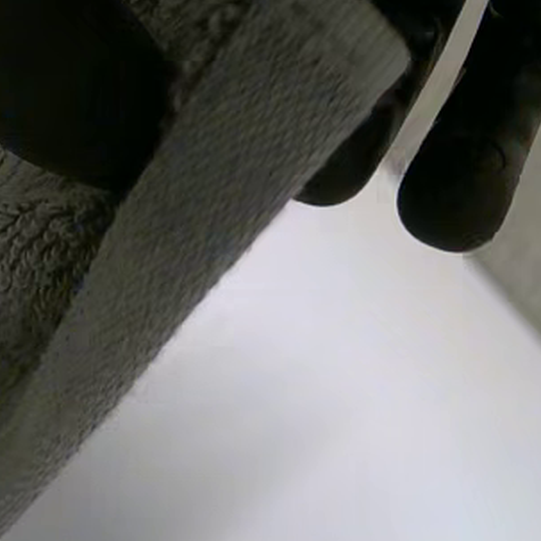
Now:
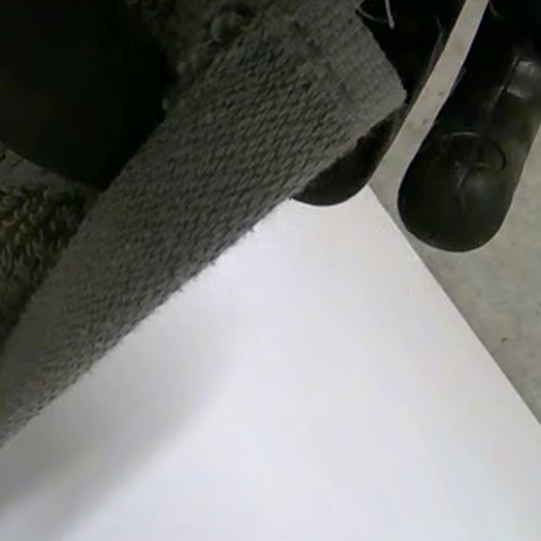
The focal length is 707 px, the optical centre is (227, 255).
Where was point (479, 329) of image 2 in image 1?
out of view
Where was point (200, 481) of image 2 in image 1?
out of view
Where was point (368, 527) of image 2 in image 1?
out of view
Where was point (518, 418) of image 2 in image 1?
out of view
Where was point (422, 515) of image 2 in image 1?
out of view
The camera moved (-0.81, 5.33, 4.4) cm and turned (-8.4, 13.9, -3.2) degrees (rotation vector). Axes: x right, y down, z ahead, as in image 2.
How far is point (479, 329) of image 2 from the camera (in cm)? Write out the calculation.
Match in image 1: out of view, so can't triangulate
Depth by eye ≈ 62.7 cm
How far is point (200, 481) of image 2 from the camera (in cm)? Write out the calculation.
Match in image 1: out of view, so can't triangulate
Depth by eye ≈ 27.8 cm
